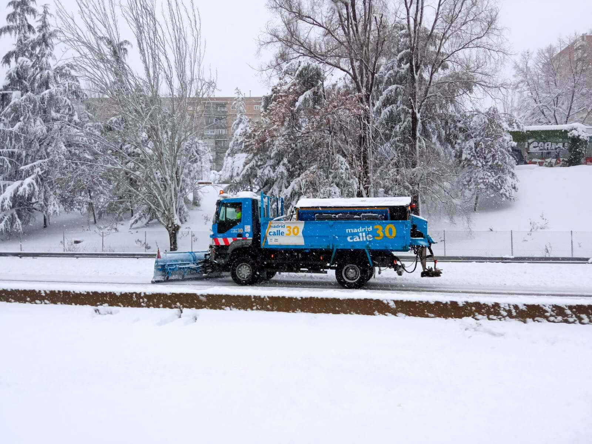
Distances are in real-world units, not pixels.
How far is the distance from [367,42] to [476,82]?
5.83 m

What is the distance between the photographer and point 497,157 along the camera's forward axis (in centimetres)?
2717

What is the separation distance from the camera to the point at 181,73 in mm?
18234

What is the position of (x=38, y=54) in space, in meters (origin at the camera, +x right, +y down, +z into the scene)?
(-19.30, -12.53, 30.05)

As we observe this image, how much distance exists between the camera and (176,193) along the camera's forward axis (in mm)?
19156

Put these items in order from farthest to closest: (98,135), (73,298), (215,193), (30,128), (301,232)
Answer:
(215,193), (30,128), (98,135), (301,232), (73,298)

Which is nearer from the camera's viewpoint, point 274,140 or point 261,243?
point 261,243

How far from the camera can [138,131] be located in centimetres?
1803

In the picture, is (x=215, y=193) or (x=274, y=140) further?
(x=215, y=193)

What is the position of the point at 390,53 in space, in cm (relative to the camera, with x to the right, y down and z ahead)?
(616, -1093, 2598)

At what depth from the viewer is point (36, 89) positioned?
29.8 m

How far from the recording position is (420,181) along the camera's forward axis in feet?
67.5

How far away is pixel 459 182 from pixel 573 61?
30683mm

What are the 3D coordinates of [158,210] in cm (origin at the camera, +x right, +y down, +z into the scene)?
(-659, -54, 1927)

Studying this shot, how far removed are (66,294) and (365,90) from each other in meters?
17.1

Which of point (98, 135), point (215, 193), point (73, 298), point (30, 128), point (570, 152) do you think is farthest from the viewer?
point (215, 193)

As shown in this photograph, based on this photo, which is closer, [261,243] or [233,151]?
[261,243]

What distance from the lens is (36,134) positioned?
28.7 meters

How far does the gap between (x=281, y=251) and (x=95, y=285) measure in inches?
214

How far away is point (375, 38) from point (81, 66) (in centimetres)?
1453

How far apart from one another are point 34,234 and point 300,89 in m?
23.2

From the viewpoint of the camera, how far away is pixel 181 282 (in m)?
12.8

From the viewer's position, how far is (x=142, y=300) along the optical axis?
8945mm
